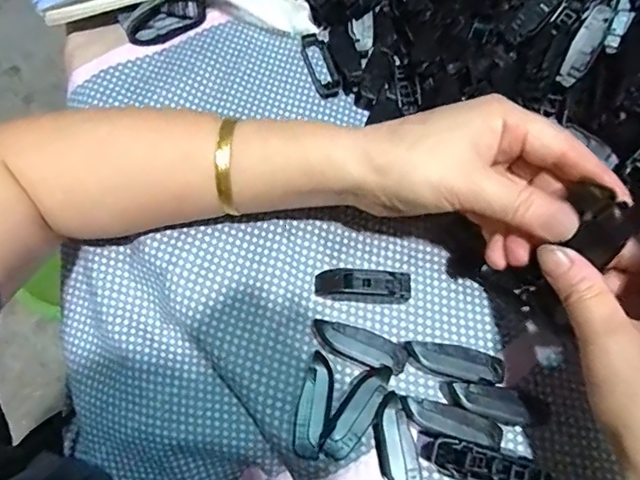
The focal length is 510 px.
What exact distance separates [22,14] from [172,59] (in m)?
1.66

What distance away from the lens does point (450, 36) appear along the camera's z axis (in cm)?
34.8

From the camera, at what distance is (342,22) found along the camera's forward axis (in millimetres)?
372

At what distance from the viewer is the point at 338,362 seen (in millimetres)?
294

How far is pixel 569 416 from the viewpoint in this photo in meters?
0.30

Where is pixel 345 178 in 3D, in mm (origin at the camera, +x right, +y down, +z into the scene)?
(13, -31, 256)

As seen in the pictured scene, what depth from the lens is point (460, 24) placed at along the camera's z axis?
345mm

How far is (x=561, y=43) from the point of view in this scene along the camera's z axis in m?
0.33

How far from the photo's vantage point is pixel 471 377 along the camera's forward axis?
11.28 inches

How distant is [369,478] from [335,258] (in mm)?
127

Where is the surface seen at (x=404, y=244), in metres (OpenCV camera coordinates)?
(0.054, 0.003, 0.329)

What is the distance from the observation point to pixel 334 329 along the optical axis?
287 mm

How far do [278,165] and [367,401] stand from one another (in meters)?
0.13

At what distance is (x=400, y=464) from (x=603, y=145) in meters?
0.23

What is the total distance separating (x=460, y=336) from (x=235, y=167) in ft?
0.55

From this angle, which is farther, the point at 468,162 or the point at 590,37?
the point at 590,37

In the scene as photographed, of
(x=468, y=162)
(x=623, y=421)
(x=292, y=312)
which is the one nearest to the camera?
(x=623, y=421)

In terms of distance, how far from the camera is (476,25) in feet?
1.13

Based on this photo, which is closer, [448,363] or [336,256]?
[448,363]

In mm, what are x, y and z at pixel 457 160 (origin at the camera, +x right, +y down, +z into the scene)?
(63, -37, 237)

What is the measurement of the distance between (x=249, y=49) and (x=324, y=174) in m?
0.17

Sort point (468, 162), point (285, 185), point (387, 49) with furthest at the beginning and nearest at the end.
point (387, 49)
point (285, 185)
point (468, 162)

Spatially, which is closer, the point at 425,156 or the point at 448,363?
the point at 425,156
